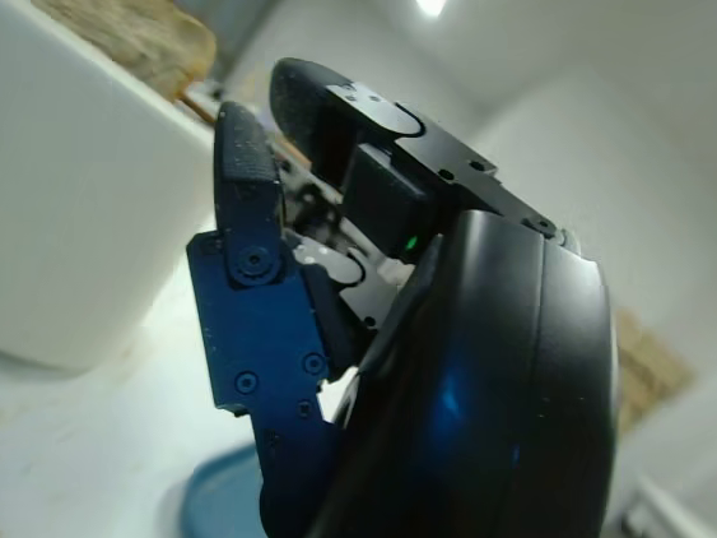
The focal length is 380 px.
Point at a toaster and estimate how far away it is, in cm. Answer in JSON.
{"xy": [63, 217], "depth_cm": 17.2}
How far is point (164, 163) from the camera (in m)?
0.181
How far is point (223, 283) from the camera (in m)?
0.076
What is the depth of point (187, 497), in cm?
20.7
